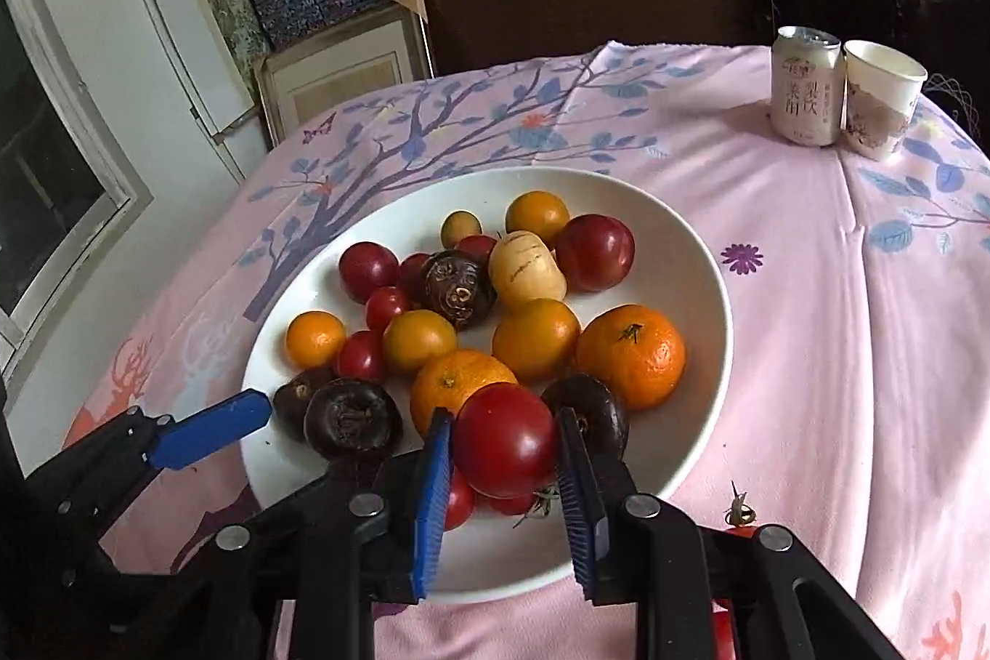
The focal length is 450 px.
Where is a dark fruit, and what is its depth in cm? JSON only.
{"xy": [600, 415], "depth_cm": 15.2}
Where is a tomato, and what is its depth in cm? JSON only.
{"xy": [502, 431], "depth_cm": 11.0}
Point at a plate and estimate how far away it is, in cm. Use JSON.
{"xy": [491, 559], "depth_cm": 15.1}
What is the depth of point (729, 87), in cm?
36.6
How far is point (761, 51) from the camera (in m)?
0.41
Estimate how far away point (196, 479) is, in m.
0.23
